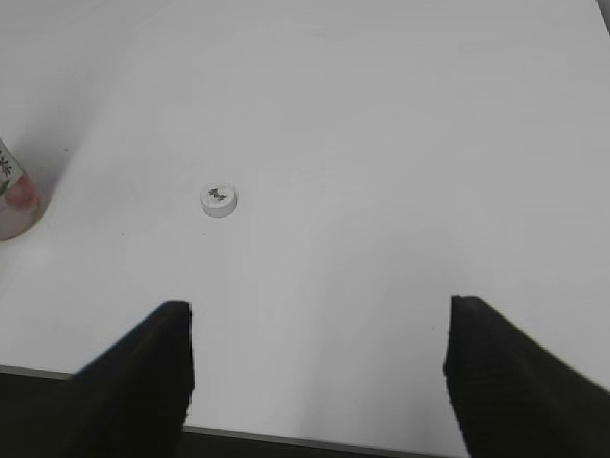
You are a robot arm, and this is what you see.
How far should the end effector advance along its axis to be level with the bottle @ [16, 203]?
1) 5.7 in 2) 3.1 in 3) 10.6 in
3
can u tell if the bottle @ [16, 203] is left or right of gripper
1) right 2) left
2
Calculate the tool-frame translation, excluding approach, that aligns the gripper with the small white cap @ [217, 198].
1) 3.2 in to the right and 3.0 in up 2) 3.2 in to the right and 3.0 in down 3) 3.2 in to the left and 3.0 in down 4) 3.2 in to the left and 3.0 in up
3
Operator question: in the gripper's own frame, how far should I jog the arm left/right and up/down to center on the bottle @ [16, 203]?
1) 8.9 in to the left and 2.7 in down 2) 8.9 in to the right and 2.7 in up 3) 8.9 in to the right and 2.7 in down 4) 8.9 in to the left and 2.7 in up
1
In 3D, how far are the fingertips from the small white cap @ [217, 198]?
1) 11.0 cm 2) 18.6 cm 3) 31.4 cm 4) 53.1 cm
3
